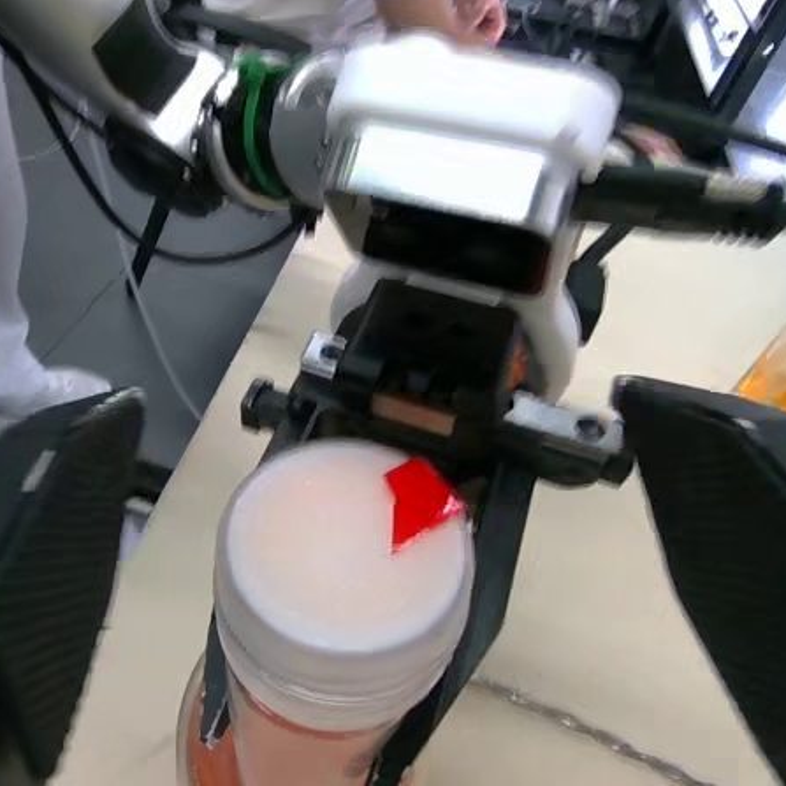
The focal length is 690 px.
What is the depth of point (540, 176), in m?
0.102
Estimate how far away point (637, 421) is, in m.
0.097
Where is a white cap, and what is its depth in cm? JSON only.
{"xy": [342, 628], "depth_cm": 9.2}
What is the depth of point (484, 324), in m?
0.151
